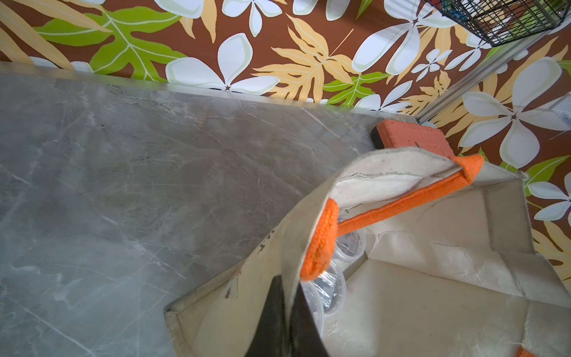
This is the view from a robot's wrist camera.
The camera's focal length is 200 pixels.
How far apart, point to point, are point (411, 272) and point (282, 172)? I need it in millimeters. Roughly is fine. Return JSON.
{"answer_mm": 260}
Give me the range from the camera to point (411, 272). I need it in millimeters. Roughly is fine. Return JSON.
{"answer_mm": 309}
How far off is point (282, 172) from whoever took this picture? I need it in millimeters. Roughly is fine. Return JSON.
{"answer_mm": 389}
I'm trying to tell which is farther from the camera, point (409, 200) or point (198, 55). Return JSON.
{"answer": "point (198, 55)"}
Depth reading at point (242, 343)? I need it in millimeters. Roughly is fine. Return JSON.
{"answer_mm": 111}
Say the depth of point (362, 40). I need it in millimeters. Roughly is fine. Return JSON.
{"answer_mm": 425}
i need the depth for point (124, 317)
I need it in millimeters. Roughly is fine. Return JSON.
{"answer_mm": 220}
